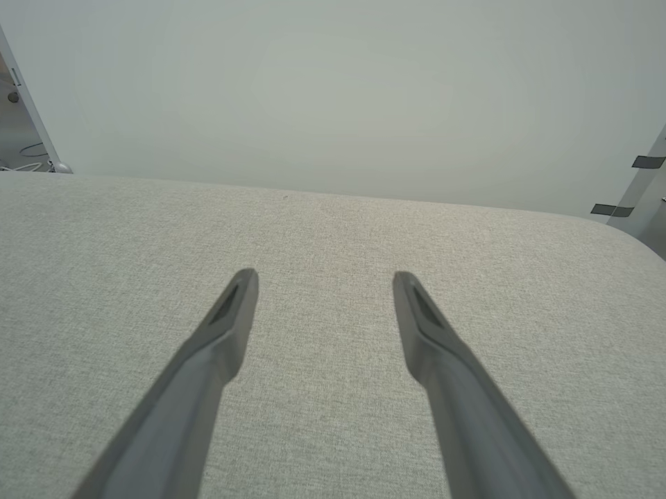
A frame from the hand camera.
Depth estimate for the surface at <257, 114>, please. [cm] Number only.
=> 61.0
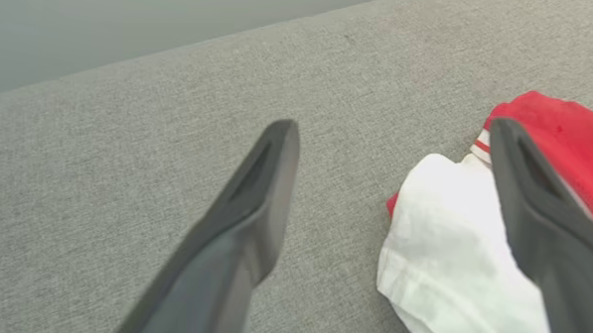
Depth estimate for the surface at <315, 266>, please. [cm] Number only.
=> 24.8
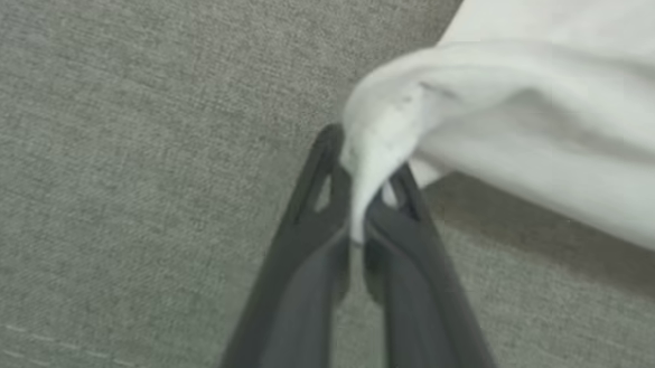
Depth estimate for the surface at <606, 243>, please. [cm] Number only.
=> 14.0
